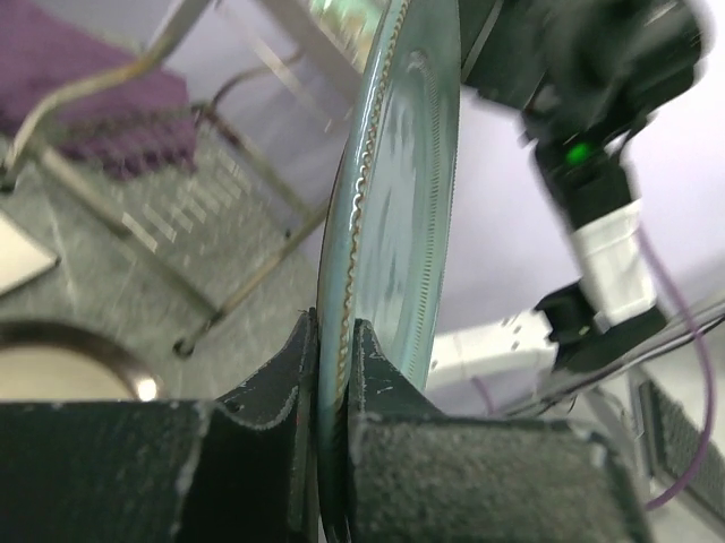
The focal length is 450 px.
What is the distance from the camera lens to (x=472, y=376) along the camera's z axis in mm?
549

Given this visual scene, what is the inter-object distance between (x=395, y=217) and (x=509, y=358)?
384 mm

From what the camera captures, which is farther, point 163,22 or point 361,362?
point 163,22

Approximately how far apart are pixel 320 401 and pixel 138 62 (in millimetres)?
401

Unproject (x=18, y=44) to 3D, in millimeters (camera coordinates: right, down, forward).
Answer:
(-436, -293, 560)

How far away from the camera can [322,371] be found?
0.097m

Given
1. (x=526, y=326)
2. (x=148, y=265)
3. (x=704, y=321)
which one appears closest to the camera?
(x=148, y=265)

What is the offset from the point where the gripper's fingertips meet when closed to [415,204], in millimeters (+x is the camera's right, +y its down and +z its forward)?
(33, -53, 72)

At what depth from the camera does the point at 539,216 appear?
2.429 ft

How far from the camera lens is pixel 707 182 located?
66.6cm

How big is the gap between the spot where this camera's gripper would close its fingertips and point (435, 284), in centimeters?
11.0

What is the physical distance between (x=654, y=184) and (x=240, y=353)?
67.3 centimetres

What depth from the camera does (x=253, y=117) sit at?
83.1cm

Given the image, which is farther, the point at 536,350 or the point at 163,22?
the point at 163,22

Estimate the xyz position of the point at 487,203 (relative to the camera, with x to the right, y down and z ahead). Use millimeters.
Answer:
(216, -122, 757)

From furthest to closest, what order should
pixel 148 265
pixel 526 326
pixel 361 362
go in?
pixel 526 326 > pixel 148 265 > pixel 361 362

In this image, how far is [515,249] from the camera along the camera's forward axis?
0.767m

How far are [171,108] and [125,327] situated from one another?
404 millimetres

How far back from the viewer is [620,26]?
0.213 meters

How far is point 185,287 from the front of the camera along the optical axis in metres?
0.493

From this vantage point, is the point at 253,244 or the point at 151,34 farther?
the point at 151,34

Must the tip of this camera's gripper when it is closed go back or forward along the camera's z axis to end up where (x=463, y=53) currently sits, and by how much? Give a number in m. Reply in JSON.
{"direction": "forward", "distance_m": 0.083}

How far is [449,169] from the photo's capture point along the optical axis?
0.237 m

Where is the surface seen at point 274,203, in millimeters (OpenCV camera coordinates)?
(-162, -134, 834)

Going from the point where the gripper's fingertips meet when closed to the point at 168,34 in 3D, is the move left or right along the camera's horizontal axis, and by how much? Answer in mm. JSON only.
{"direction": "left", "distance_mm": 153}

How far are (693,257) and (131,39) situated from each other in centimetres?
107.0

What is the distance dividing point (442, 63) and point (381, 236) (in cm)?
8.3
